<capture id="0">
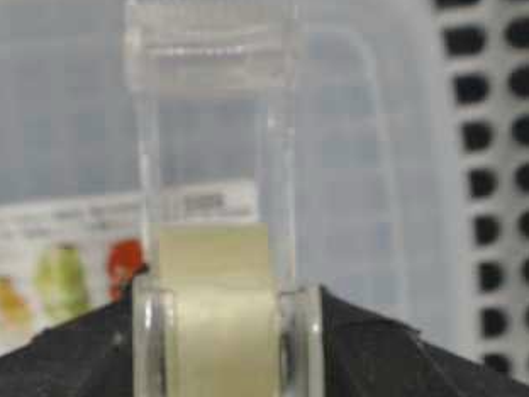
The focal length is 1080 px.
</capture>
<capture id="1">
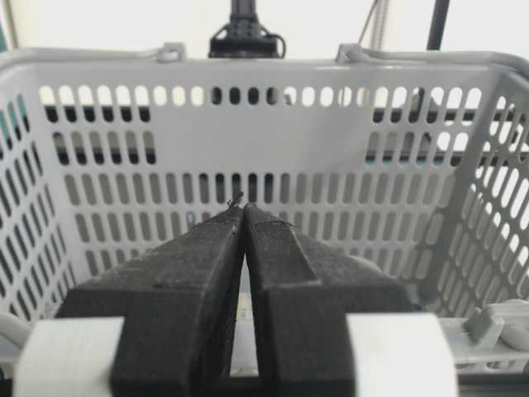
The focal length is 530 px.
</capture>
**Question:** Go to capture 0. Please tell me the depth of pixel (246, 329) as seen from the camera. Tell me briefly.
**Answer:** Looks like 14.2 cm.

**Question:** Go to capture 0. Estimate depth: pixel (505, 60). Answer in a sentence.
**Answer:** That's 32.7 cm.

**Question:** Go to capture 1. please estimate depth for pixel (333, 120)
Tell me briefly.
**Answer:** About 47.5 cm.

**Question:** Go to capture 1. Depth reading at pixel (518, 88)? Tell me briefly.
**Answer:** Close to 41.3 cm.

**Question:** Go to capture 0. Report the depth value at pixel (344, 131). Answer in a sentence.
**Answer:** The depth is 25.1 cm.

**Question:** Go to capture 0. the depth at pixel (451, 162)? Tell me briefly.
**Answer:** Depth: 25.1 cm.

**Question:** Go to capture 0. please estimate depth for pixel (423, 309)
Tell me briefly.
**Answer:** About 25.1 cm.

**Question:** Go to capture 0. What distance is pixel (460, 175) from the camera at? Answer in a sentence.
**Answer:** The depth is 25.1 cm.

